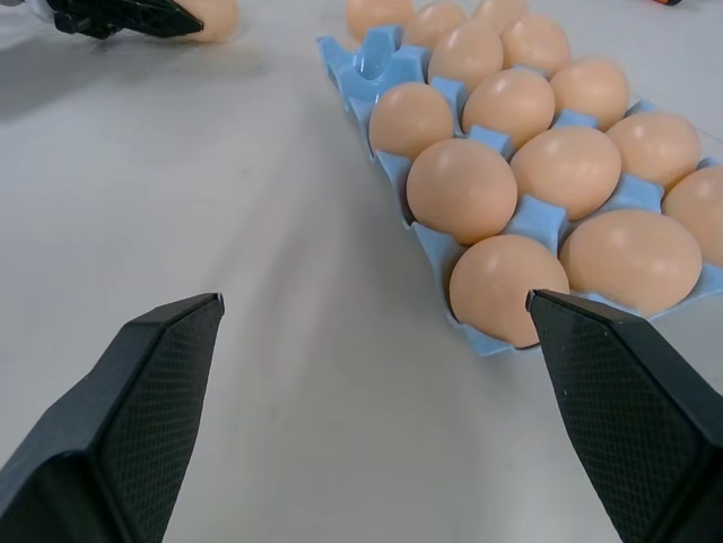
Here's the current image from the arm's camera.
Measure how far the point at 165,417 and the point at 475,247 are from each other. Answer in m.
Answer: Around 0.120 m, point to point.
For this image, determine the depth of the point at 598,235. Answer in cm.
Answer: 16.2 cm, roughly.
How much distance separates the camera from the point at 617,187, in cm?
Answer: Its depth is about 18.5 cm.
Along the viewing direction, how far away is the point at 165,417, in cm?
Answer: 7.1 cm or so.
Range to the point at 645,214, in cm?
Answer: Around 15.9 cm.
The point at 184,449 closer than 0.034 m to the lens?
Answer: No.
